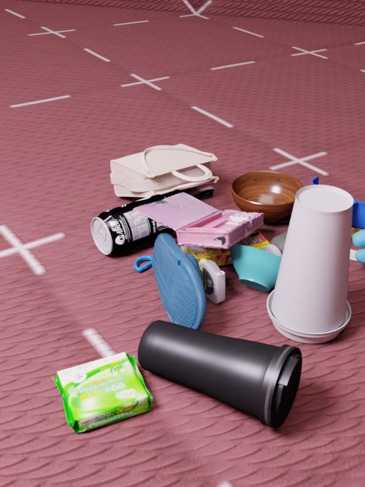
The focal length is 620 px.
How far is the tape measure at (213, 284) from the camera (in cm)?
101.9
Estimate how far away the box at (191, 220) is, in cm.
108.9
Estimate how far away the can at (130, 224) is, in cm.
114.2
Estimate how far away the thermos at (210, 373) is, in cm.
82.8
